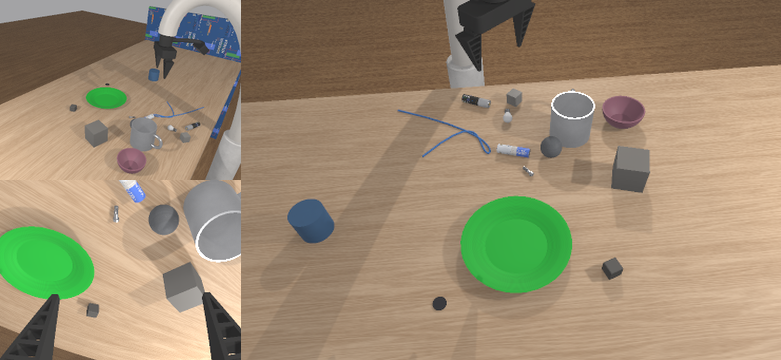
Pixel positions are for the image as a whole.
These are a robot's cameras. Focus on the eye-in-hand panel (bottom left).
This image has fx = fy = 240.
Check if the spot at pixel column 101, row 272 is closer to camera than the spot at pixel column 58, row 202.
No.

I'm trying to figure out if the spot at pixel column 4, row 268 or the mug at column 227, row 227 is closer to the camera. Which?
I'd say the mug at column 227, row 227.

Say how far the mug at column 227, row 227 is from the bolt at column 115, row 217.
16.8 cm or so.

